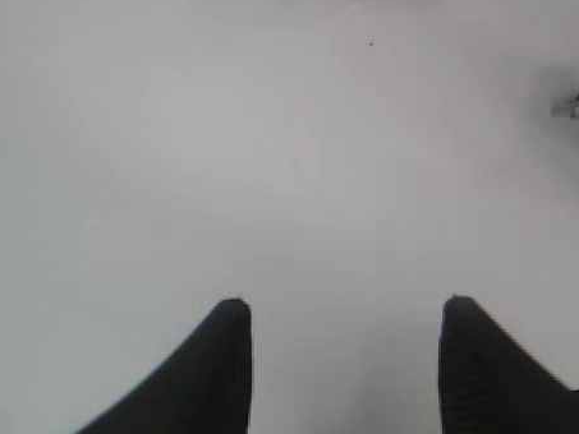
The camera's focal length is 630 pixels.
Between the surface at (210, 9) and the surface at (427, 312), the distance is 226 mm.
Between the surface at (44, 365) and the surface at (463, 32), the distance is 319 mm.
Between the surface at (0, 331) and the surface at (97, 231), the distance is 79 mm.
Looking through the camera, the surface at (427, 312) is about 383 mm away.
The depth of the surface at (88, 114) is 380 mm.
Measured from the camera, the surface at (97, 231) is 383 mm away.
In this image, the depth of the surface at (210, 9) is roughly 378 mm.
